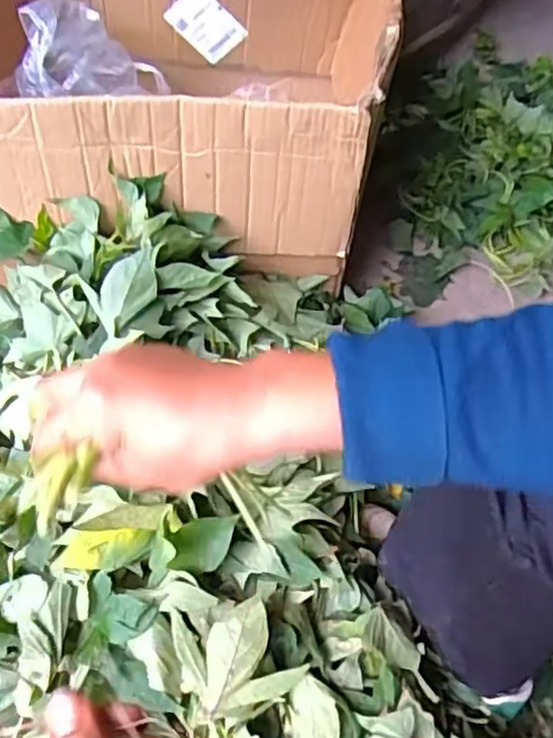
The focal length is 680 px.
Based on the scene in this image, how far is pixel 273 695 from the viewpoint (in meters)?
0.550

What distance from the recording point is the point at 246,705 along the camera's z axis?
545 millimetres

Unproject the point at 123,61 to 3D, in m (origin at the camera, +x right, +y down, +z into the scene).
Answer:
(-0.215, -0.423, 0.961)

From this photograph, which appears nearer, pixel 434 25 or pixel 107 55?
pixel 107 55

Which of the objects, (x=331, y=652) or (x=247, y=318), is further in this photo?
(x=247, y=318)

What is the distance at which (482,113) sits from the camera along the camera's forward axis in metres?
1.213

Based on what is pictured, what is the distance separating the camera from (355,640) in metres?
0.589

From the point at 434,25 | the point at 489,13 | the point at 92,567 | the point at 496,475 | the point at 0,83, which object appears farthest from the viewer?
the point at 489,13

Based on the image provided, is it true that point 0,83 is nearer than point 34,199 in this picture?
No

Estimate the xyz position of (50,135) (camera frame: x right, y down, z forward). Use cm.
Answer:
(-23.9, -24.3, 71.7)

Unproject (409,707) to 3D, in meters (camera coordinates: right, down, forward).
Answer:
(0.115, 0.295, 0.578)

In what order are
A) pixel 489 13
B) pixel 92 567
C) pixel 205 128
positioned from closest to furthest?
1. pixel 92 567
2. pixel 205 128
3. pixel 489 13

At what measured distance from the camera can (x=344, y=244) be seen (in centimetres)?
85.8

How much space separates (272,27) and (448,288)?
0.469 meters

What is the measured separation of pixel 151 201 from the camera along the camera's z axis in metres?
0.789

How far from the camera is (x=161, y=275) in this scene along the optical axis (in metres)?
0.733

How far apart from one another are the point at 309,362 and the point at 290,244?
555mm

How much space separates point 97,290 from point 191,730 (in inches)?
17.74

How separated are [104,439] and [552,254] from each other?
1.001m

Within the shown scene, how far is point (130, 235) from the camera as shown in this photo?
769 mm

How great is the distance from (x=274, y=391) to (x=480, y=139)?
1.027 metres

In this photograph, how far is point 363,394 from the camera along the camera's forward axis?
29.7 cm

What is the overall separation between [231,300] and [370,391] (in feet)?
1.713
